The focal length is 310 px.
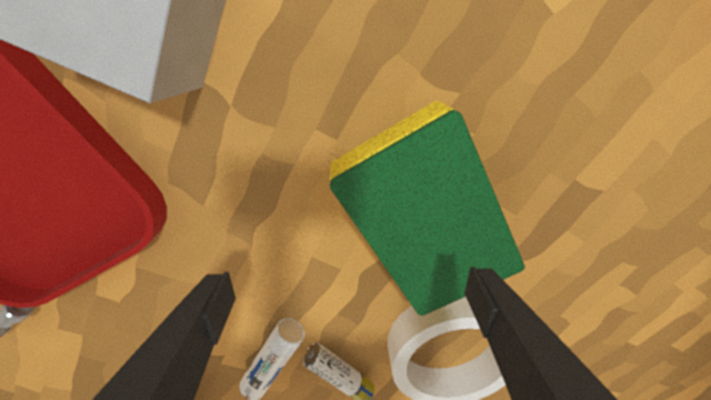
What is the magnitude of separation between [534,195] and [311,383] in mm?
228

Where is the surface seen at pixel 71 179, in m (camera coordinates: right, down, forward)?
(-0.154, -0.011, 0.166)

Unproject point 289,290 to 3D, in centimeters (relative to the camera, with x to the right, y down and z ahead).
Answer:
(-4.6, 6.3, 21.3)

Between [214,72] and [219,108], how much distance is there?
1.7 centimetres

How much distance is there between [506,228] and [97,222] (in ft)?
0.754

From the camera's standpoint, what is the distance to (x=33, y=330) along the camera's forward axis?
0.216m

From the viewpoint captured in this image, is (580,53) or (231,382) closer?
(580,53)

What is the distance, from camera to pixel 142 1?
0.311ft

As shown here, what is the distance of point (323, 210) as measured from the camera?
186 millimetres

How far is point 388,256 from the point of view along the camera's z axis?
0.164 meters

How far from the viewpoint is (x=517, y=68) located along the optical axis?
0.155 metres

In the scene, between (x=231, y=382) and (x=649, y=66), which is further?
(x=231, y=382)

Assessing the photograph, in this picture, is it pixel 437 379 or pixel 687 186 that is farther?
pixel 437 379

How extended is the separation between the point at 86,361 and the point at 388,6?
0.319 meters

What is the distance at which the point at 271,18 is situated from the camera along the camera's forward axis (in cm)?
14.0

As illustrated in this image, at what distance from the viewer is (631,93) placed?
0.164m

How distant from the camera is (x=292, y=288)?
0.695 ft
